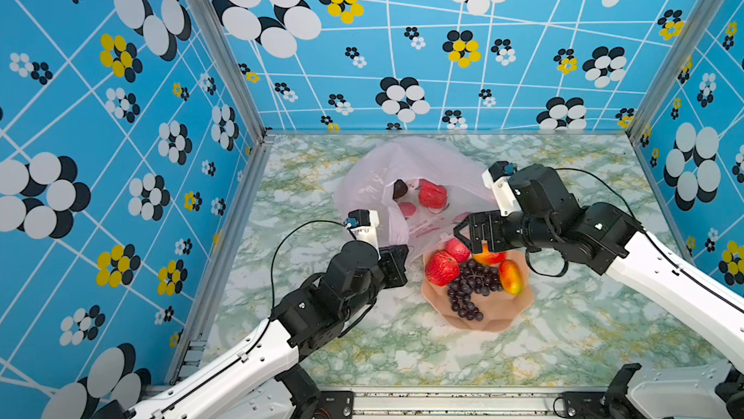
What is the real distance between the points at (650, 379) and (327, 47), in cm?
99.0
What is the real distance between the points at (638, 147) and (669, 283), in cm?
91.3
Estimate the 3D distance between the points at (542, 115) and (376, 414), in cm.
92.0
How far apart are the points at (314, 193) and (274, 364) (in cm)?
63.4
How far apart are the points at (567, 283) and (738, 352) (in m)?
0.504
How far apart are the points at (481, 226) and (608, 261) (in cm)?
20.9
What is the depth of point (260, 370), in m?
0.491
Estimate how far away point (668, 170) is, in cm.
111.0
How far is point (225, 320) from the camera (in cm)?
87.2
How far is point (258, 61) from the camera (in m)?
1.073
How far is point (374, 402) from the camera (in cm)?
77.5
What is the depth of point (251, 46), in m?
1.034
